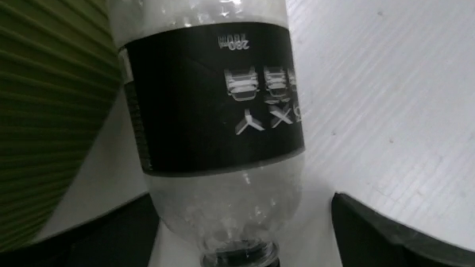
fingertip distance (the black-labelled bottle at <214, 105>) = 3 inches.
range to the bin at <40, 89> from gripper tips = 4 inches.
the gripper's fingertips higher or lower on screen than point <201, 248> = Higher.
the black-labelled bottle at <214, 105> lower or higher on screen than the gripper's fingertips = Higher.
